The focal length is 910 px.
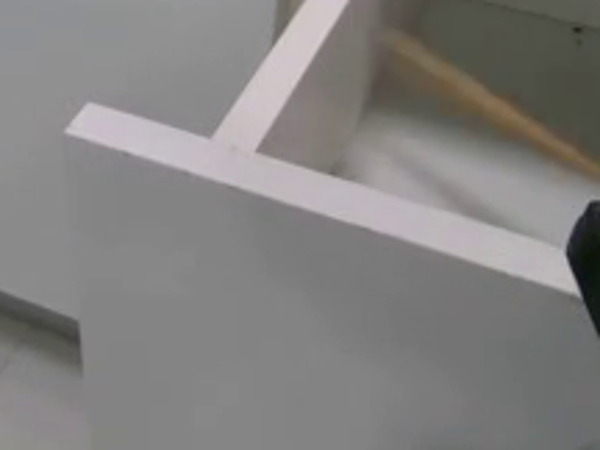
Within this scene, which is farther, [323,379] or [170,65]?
[170,65]

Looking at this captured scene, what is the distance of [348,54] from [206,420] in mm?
204

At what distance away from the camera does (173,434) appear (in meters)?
0.376

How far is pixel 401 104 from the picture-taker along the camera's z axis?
588 millimetres

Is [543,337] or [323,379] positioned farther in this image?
[323,379]

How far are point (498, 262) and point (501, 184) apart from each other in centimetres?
29.5

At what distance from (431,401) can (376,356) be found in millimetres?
25

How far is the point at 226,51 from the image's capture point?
0.528 meters

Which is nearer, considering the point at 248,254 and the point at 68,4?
the point at 248,254

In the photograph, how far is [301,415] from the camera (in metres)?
0.337

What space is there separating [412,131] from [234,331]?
0.932ft

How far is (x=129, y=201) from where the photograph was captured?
291mm

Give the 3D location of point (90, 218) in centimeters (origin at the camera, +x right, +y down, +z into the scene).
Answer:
(-7.2, -0.2, 30.3)

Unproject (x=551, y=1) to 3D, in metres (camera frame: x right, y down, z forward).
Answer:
(0.166, -0.149, 0.656)

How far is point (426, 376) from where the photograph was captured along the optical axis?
0.987ft

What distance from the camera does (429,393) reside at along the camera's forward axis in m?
0.305

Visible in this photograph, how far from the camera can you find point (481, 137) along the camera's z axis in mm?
577

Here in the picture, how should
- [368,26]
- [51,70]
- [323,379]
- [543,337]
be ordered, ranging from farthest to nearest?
[51,70], [368,26], [323,379], [543,337]

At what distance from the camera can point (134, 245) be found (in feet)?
1.000

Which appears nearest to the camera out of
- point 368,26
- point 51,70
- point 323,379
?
point 323,379

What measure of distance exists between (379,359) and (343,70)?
203 mm

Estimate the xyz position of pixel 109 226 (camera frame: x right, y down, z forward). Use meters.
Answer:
(-0.065, 0.001, 0.302)

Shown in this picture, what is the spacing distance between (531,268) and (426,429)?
0.083 metres
